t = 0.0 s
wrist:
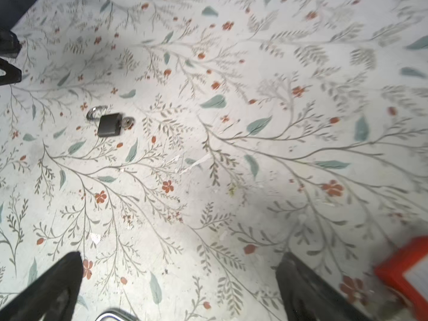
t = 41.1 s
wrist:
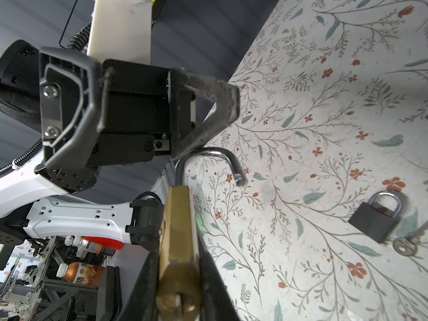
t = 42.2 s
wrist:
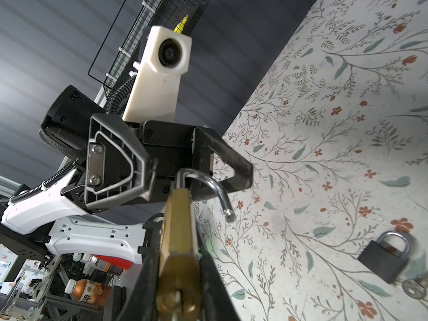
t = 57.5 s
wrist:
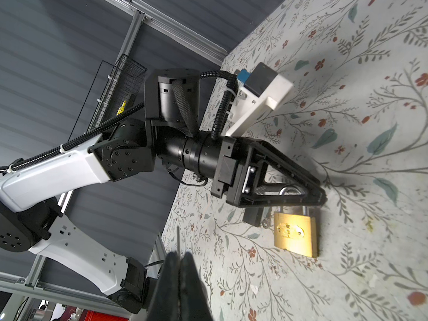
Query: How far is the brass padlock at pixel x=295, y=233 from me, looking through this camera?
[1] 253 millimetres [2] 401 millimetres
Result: [1]
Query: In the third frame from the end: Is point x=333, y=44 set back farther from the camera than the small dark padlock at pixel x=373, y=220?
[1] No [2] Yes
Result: [2]
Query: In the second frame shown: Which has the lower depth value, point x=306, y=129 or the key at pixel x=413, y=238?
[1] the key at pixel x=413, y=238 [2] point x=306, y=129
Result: [1]
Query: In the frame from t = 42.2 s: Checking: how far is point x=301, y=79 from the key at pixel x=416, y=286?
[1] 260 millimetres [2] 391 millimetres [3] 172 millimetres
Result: [2]
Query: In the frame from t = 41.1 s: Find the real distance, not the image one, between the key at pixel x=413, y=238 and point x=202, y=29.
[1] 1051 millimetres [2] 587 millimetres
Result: [2]
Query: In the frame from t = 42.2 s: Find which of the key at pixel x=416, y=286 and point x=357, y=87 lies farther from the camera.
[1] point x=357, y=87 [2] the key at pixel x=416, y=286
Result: [1]
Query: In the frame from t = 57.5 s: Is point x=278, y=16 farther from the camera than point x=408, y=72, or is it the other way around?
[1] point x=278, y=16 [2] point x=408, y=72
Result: [1]
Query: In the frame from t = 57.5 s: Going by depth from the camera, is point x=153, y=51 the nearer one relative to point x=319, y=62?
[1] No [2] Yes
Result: [1]
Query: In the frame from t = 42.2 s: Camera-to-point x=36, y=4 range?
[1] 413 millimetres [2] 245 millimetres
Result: [1]
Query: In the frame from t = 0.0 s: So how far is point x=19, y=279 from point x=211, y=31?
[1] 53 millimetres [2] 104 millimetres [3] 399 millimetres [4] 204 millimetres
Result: [3]
